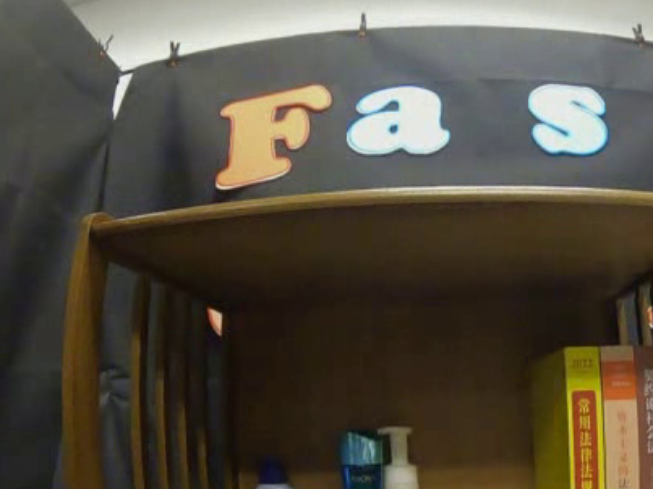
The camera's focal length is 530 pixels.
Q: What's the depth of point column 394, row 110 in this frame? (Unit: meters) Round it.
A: 1.3
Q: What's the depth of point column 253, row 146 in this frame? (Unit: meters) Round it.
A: 1.3
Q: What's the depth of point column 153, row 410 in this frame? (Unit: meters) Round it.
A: 0.5
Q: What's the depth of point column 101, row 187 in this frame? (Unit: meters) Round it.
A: 1.3
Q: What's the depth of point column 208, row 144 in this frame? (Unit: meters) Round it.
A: 1.4
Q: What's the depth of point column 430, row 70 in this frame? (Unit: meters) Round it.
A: 1.3
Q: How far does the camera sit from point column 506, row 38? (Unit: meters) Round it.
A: 1.4
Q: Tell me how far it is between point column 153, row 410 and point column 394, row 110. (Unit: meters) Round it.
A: 1.0
